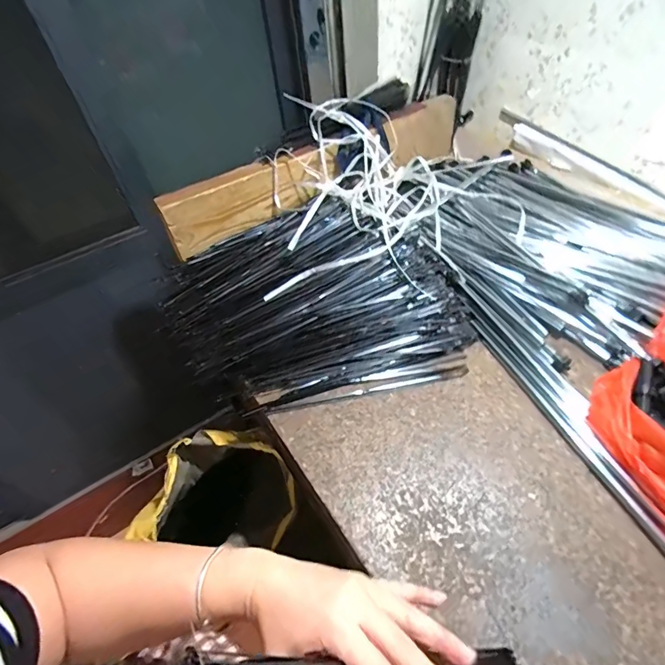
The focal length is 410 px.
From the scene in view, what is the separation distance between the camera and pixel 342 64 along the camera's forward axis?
653 mm

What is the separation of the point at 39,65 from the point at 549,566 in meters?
0.789

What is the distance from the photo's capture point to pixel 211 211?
1.998 ft

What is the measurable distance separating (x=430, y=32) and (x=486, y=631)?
84.5cm

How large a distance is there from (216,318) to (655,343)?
52.9 centimetres

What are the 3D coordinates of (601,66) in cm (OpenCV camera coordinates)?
(39.5, -38.9, 59.5)

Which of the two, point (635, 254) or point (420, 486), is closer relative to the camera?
point (420, 486)

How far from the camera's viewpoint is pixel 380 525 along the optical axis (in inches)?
15.45

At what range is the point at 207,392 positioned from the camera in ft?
1.659

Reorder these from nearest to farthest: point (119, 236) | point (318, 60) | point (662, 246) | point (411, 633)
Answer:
point (411, 633) < point (662, 246) < point (318, 60) < point (119, 236)

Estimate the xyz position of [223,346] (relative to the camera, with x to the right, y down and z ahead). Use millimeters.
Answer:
(-138, 18, 517)

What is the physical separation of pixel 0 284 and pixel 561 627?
42.75 inches

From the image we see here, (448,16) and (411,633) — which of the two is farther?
(448,16)

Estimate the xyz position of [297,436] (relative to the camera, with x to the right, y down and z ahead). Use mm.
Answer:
(-40, 119, 462)

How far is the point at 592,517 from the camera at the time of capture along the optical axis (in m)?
0.381

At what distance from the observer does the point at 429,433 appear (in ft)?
1.485

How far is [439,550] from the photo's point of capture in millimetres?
374

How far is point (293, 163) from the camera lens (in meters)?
0.637

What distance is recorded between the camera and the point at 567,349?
518mm

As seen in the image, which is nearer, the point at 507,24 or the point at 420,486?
the point at 420,486

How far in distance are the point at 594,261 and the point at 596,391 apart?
0.229m

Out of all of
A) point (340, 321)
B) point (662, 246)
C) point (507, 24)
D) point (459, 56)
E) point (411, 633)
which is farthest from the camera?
point (459, 56)

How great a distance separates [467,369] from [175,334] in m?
0.400
